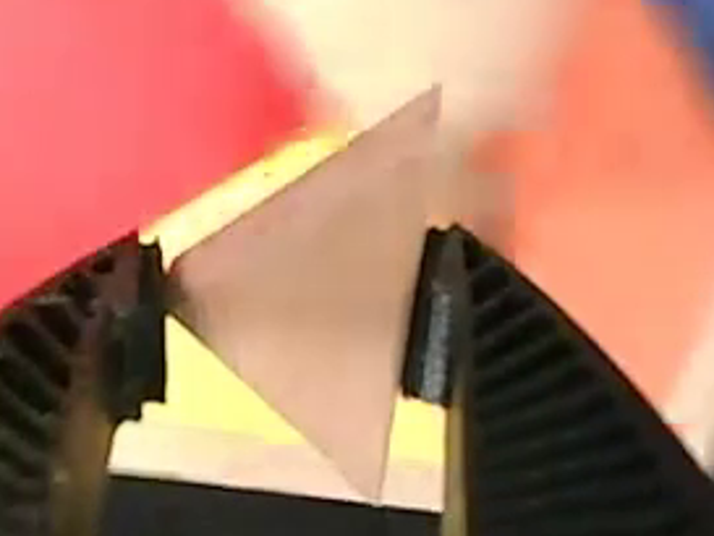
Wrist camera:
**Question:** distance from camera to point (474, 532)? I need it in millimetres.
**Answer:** around 92 mm

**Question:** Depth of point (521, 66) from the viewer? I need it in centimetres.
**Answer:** around 13.9 cm

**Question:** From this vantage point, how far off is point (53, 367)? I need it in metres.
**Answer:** around 0.109 m

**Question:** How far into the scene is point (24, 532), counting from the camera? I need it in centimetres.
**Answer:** around 9.0 cm

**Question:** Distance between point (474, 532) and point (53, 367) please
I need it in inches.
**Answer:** around 1.6 in

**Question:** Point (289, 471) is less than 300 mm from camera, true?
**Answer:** yes

